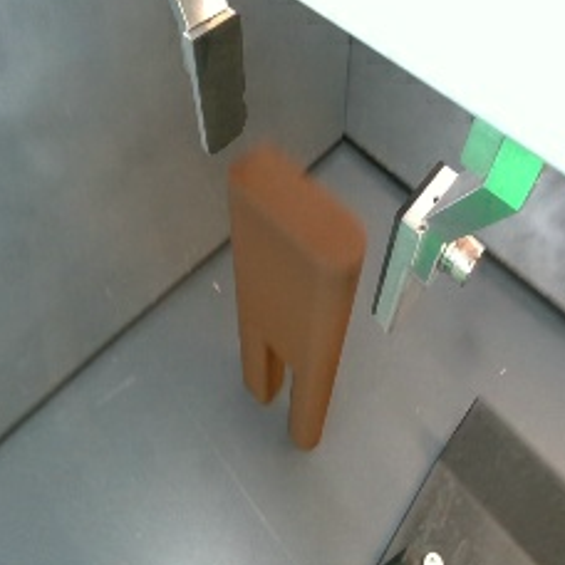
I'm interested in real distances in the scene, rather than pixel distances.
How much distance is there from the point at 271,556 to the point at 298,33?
327 mm

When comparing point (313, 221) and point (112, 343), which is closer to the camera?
point (313, 221)

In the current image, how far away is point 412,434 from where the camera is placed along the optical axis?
0.877 ft

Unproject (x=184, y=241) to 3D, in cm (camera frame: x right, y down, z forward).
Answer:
(-7.9, -2.5, 31.1)

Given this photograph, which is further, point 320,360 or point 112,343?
point 112,343

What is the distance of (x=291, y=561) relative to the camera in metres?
0.230

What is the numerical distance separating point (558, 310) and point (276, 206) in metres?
0.278

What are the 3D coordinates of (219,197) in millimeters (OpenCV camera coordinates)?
(-53, -54, 325)

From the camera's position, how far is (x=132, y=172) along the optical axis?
11.28 inches

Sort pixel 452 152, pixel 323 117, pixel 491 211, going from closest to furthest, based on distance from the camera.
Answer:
pixel 491 211 < pixel 452 152 < pixel 323 117

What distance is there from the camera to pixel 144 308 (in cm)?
29.6

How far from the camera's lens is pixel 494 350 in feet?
0.981

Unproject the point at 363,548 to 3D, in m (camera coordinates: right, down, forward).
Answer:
(0.049, 0.122, 0.234)

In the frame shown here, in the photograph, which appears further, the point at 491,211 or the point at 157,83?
the point at 157,83

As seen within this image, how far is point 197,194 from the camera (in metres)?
0.315

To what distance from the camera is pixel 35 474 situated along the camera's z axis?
0.811 ft

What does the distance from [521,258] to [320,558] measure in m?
0.241

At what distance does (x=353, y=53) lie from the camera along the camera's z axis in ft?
1.295

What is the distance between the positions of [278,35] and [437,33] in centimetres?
31.2

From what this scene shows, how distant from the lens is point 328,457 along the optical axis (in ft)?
0.850

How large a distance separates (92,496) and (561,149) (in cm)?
27.2

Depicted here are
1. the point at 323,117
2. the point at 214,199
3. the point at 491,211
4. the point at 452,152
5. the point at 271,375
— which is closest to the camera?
the point at 491,211

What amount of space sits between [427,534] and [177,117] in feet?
0.922
